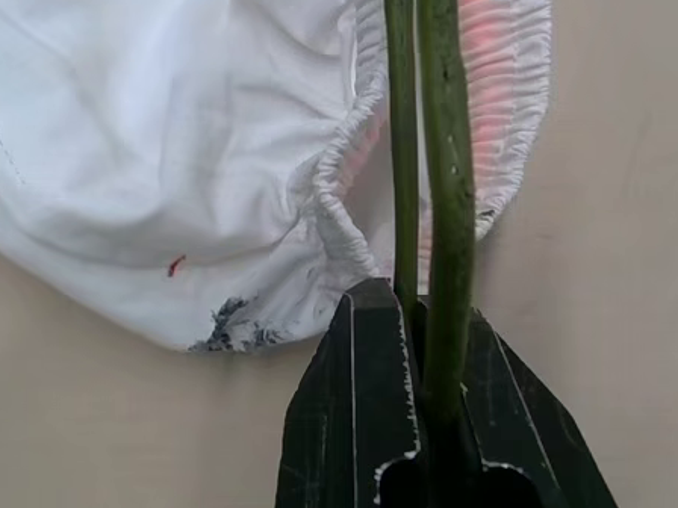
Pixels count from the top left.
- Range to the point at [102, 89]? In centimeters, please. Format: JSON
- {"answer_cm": 13}
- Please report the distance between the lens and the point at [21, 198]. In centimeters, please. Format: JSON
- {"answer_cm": 12}
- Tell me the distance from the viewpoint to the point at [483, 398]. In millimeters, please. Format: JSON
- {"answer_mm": 65}
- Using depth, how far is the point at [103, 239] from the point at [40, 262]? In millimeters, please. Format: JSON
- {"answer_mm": 17}
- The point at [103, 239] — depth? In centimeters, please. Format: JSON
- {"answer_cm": 12}
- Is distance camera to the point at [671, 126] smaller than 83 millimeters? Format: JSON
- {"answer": false}
